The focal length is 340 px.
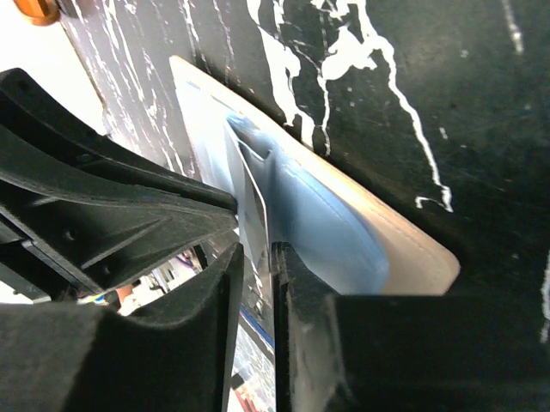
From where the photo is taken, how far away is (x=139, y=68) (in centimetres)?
24.5

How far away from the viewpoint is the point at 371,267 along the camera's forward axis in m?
0.112

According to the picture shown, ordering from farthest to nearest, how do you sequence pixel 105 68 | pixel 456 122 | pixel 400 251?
pixel 105 68, pixel 400 251, pixel 456 122

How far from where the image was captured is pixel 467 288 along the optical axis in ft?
0.295

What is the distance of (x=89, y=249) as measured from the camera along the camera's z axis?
0.542 ft

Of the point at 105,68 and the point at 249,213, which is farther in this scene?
the point at 105,68

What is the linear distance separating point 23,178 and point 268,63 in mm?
100

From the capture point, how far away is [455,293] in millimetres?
94

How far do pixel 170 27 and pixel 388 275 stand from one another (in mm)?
155

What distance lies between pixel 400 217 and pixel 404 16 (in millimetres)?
51

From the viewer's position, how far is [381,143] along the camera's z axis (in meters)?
0.091

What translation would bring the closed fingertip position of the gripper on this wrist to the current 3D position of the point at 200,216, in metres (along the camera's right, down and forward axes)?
(-0.030, -0.013, 0.022)

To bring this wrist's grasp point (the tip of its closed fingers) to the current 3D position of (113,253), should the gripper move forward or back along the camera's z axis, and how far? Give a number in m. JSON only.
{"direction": "forward", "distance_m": 0.027}

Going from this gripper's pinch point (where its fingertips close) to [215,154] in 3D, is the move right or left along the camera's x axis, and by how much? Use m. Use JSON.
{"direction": "left", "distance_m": 0.023}

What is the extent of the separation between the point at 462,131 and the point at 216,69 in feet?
0.370

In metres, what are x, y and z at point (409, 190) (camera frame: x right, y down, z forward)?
(0.036, -0.005, 0.091)

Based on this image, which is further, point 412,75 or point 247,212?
point 247,212

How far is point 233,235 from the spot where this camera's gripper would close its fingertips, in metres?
0.117

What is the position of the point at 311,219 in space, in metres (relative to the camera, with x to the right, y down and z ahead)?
(0.014, 0.004, 0.129)

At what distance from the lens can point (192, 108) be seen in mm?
175

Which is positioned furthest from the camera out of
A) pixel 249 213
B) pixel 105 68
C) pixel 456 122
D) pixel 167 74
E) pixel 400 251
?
pixel 105 68

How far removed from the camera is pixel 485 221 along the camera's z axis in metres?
0.077

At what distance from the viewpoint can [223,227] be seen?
0.592ft

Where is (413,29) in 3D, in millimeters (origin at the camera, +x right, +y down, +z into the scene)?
(29, -37, 70)

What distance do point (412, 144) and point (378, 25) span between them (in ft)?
0.094

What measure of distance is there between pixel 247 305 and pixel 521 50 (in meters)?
0.305

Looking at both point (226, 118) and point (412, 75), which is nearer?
point (412, 75)
